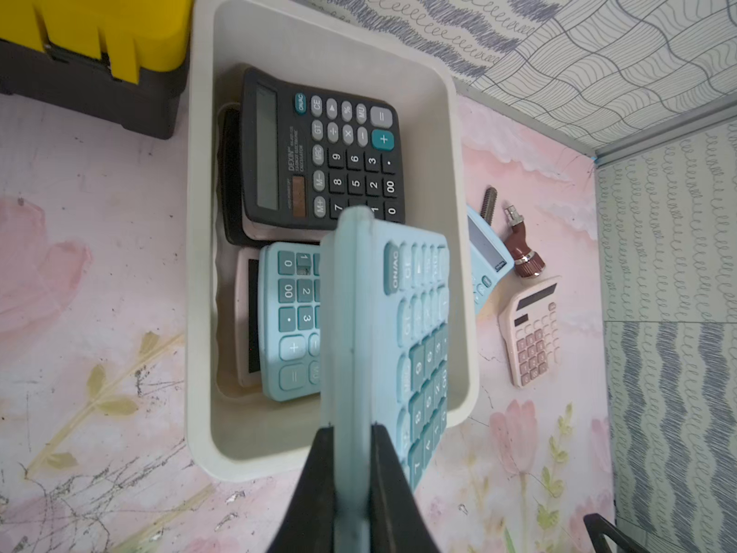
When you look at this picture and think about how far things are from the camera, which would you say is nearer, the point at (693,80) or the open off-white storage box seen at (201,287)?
the open off-white storage box seen at (201,287)
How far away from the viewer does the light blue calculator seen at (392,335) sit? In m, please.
0.119 m
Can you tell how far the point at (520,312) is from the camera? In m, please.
0.476 m
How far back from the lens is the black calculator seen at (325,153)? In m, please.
0.269 m
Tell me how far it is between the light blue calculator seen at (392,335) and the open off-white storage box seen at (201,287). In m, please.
0.116 m
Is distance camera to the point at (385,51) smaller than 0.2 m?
no
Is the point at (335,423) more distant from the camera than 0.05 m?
yes
